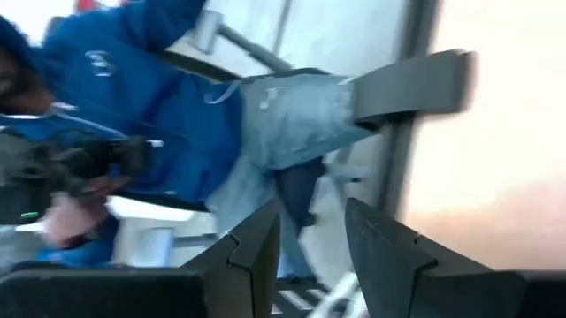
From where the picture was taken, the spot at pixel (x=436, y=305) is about 2.1 inches away.
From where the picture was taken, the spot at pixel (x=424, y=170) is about 4.3 inches away.
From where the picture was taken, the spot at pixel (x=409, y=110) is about 4.6 inches away.
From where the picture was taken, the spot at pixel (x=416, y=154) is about 4.4 inches away.
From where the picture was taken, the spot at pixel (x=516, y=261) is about 3.3 inches away.
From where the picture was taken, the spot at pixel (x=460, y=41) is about 4.2 inches away.
